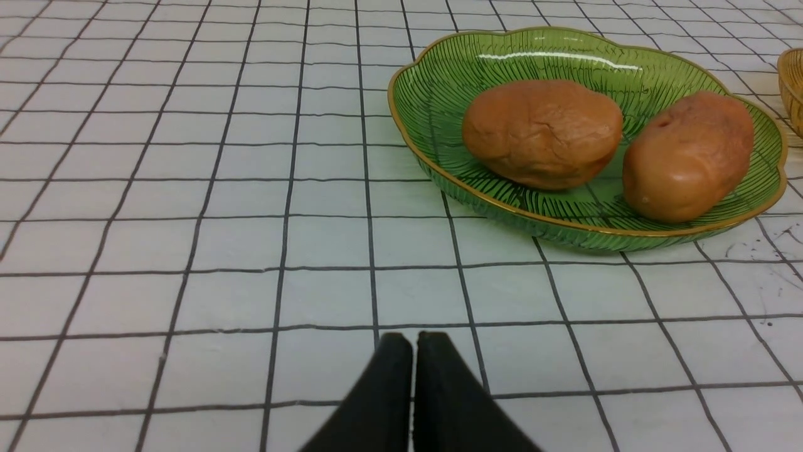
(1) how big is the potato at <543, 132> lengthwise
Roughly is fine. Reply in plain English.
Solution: 0.09 meters, roughly.
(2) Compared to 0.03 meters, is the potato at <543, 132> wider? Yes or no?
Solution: Yes
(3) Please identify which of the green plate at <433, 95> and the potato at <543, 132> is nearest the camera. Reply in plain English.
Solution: It looks like the potato is nearer.
